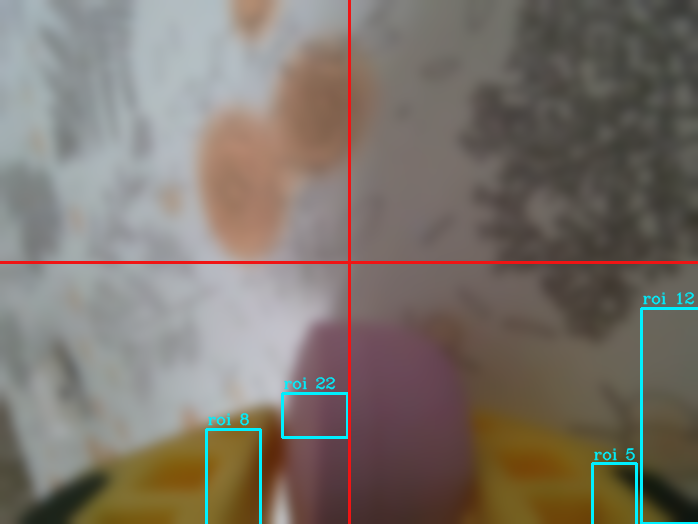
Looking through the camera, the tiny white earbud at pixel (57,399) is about 291 millimeters away.
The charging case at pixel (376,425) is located 30 millimeters from the end effector's fingertips.
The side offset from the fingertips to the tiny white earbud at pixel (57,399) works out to 204 millimeters to the left.
